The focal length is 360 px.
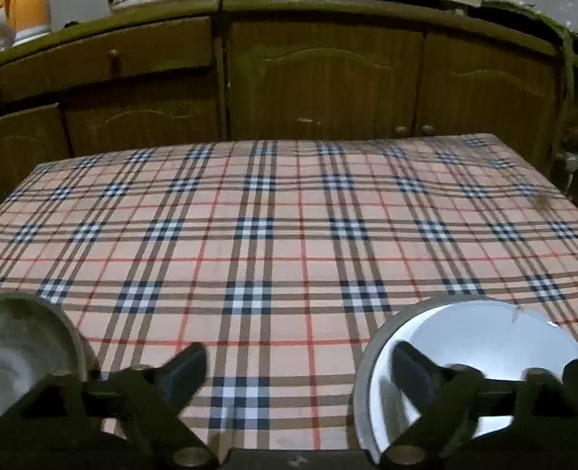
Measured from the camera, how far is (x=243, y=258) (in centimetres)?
34.6

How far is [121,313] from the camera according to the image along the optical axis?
0.941 feet

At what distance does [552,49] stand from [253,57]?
631mm

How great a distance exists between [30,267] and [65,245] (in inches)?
1.99

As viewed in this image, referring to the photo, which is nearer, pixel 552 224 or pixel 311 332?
pixel 311 332

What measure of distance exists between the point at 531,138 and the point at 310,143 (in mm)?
544

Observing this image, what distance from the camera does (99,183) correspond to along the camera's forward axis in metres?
0.478

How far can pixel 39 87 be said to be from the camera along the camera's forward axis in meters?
0.626

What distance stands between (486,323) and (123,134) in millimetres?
769

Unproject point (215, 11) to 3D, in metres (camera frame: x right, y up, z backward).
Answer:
(-0.138, 0.420, -0.580)

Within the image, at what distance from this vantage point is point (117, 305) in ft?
0.967

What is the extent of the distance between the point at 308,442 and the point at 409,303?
0.152m

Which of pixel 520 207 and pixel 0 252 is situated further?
pixel 520 207

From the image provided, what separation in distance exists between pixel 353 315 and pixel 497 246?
0.210 meters

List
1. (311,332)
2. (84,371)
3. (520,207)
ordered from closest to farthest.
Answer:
(84,371)
(311,332)
(520,207)

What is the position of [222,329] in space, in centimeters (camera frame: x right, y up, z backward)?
(-5.2, -7.3, -27.4)

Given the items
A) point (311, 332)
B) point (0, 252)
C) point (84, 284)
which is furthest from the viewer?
point (0, 252)

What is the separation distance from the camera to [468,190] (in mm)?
471

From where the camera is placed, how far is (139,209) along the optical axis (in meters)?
0.419

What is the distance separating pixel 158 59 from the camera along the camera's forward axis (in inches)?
24.10

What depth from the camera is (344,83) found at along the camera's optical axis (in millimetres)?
658

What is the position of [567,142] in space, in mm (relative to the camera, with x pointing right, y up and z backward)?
(805, 290, -812)
